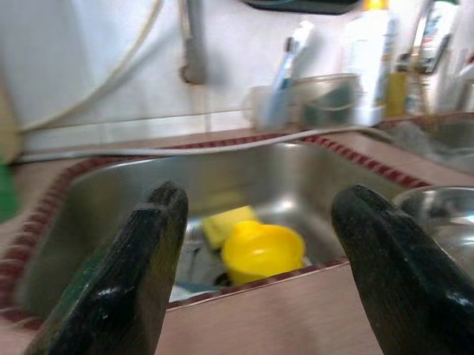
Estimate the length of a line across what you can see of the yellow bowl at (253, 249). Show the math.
Physical span ≈ 11.2 cm
Opposite edges: (222, 258), (300, 237)
Apparent span = √((300 − 222)² + (258 − 237)²) = 81 px
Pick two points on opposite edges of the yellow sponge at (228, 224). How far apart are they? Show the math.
Physical span ≈ 9.9 cm
Opposite edges: (206, 236), (254, 212)
Apparent span = √((254 − 206)² + (236 − 212)²) = 54 px
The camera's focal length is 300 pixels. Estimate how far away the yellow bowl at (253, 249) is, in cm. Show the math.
Distance from the camera = focal length × physical span / apparent span = 300 × 11.2 / 81 = 41.5 cm
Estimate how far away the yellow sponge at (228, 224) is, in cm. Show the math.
Distance from the camera = focal length × physical span / apparent span = 300 × 9.9 / 54 = 55.0 cm
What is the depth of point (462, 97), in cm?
68.3
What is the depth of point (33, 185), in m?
0.368
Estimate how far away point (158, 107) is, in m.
0.536
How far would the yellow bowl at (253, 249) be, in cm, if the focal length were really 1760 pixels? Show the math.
Distance from the camera = focal length × physical span / apparent span = 1760 × 11.2 / 81 = 243.4 cm
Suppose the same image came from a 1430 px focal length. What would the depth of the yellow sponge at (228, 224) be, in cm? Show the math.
Distance from the camera = focal length × physical span / apparent span = 1430 × 9.9 / 54 = 262.2 cm
